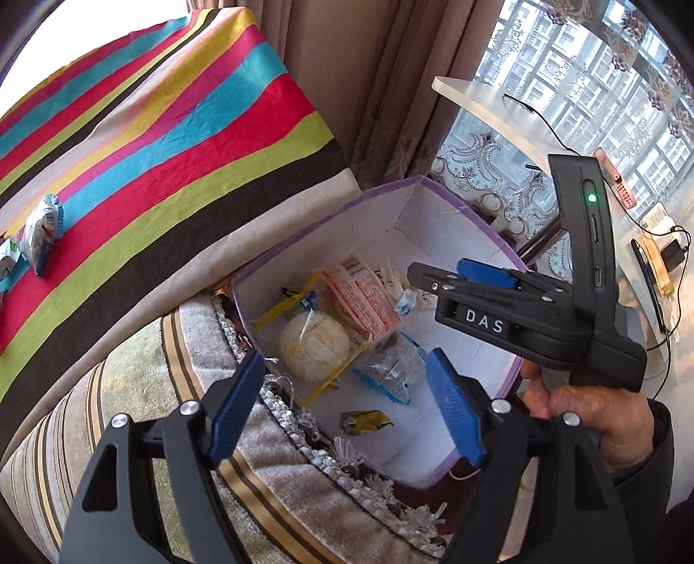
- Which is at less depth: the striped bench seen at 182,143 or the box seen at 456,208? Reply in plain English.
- Going with the striped bench.
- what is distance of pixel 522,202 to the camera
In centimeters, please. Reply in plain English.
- The camera is 87.1 centimetres from pixel 522,202.
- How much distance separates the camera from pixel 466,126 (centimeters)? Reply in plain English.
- Roughly 83.2 centimetres.
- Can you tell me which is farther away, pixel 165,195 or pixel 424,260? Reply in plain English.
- Looks like pixel 424,260.
